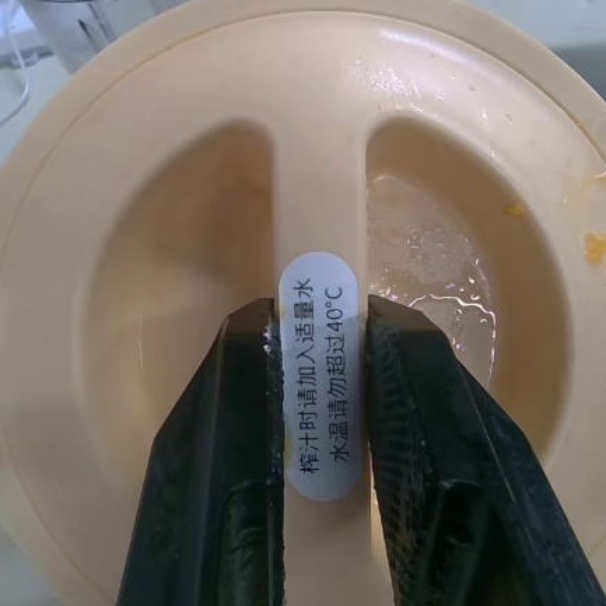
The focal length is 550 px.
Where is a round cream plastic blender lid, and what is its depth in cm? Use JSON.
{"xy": [217, 147], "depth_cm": 10.0}
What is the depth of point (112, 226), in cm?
9.8
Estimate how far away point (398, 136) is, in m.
0.102
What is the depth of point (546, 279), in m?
0.099
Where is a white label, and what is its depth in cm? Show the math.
Position in the image: (316, 284)
Edges: (316, 252), (326, 499)
Apparent span = sqrt((326 - 316)**2 + (499 - 252)**2) = 247 px
Real span ~ 3.9 cm
Depth = focal length * real span / apparent span = 550 * 3.9 / 247 = 8.7 cm
